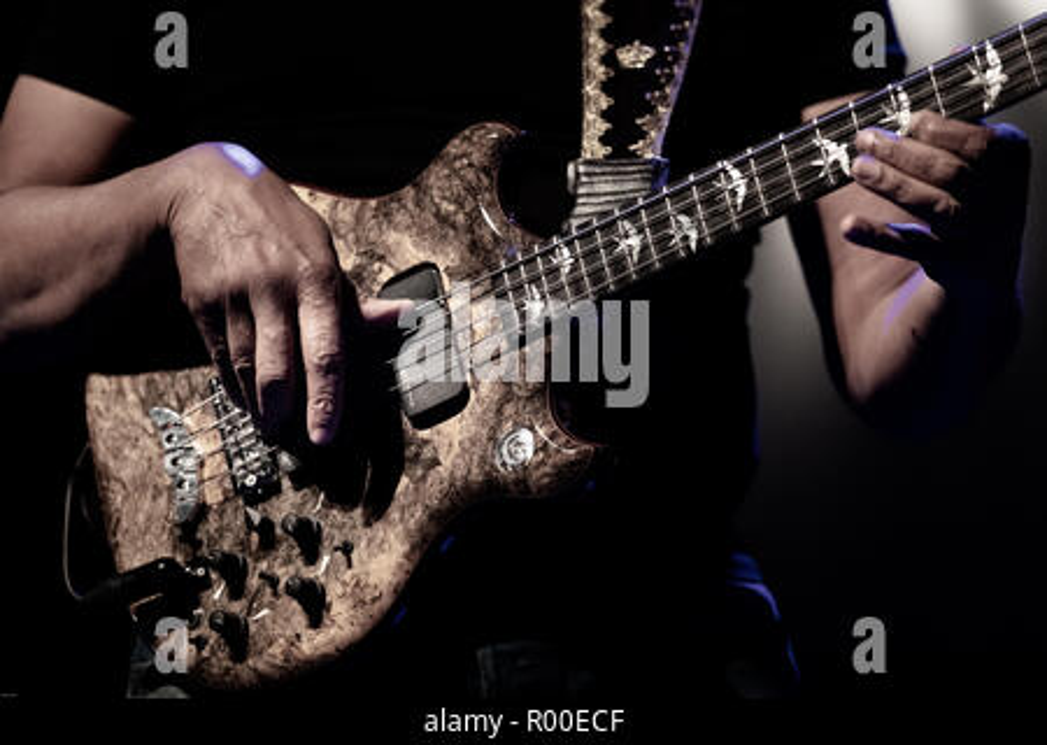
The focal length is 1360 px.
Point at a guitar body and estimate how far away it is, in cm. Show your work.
Position in the image: (417, 473)
Edges: (189, 673), (515, 133)
Size in the image = √((515 - 189)² + (673 - 133)²) = 631 px
True size ≈ 40.2 cm
Depth = focal length × true size / size in the image = 1360 × 40.2 / 631 = 86.6 cm
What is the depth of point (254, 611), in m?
0.90
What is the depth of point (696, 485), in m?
0.89
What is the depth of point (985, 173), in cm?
75.2
